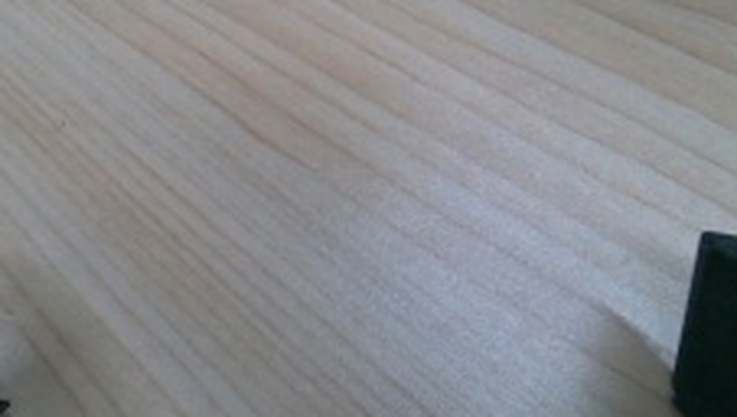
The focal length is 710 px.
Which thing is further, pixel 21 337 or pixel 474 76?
pixel 474 76

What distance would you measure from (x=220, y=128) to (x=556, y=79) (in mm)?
58

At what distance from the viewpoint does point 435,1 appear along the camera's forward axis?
13.2cm

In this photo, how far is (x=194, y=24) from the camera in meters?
0.123

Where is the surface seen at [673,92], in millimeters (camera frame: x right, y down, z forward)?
(51, -20, 128)

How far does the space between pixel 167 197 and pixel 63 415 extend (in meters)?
0.035

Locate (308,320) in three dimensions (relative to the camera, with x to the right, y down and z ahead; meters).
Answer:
(-0.009, 0.016, 0.101)

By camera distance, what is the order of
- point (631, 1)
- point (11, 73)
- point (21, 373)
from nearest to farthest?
point (21, 373) < point (11, 73) < point (631, 1)

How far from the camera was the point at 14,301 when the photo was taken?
9.6cm

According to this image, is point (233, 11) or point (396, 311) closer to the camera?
point (396, 311)

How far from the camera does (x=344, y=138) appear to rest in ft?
0.380

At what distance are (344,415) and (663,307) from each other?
5.0cm

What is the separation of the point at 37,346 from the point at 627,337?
0.084 meters

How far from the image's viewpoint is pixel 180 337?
0.097 meters

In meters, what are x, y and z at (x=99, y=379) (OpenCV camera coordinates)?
(-0.037, 0.024, 0.093)

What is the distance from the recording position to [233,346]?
98 millimetres

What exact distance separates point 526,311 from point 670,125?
44 mm

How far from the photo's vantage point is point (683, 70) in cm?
13.1

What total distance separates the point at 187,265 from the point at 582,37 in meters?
0.080

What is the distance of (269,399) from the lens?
0.313 feet

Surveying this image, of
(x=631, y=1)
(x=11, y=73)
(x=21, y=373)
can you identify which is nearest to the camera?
(x=21, y=373)

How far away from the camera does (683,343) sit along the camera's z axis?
9.0cm
